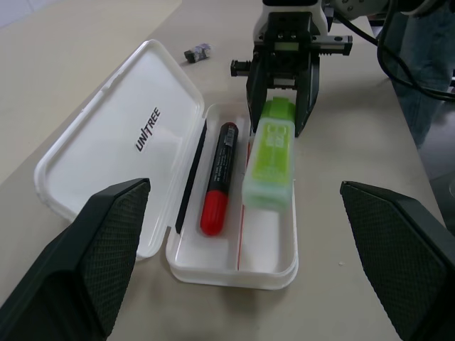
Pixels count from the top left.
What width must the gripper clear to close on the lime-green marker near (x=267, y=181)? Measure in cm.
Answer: 2.7 centimetres.
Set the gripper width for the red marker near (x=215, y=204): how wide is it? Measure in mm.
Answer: 17 millimetres.
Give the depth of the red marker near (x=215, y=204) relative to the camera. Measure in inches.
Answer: 8.4 inches.
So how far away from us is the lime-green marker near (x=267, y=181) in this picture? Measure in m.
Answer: 0.162 metres.
